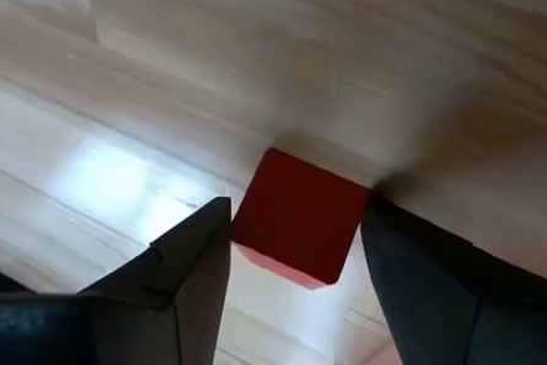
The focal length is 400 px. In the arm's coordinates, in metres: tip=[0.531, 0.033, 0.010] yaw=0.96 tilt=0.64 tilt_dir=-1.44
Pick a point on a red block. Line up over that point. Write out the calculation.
Red block: at (301, 214)
Spot straight below the gripper: (295, 216)
Error right in the picture ≈ 0.003 m
Error up in the picture ≈ 0.011 m
Picture right, in the arm's axes = (cos(yaw), sin(yaw)) = (cos(0.96), sin(0.96)) = (0.574, 0.819)
Picture up, in the arm's axes = (-sin(yaw), cos(yaw)) = (-0.819, 0.574)
Move = error right × picture right + error up × picture up = 0.003 × (0.574, 0.819) + 0.011 × (-0.819, 0.574) = (-0.007, 0.009) m
Goal = tip + move = (0.531, 0.033) + (-0.007, 0.009) = (0.524, 0.042) m
Distance to move = √((-0.007)² + 0.009²) = 0.011 m
Lined up already (within 0.02 m)? 0.011 < 0.02, so yes
